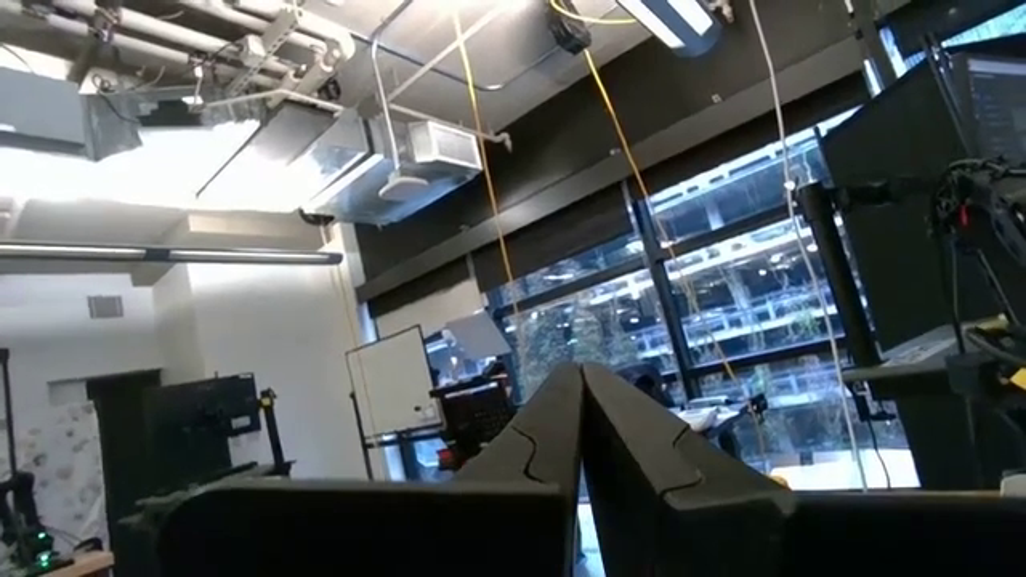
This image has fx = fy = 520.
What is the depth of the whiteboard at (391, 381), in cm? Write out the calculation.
Physical span ≈ 79.9 cm
Edges: (382, 338), (403, 430)
Span in pixels = sqrt((403 - 382)^2 + (430 - 338)^2) = 94 px
Depth = focal length * physical span / span in pixels = 520 * 79.9 / 94 = 442.0 cm
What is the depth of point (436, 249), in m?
4.446
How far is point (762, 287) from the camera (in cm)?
319.9
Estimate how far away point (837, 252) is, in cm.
105.9
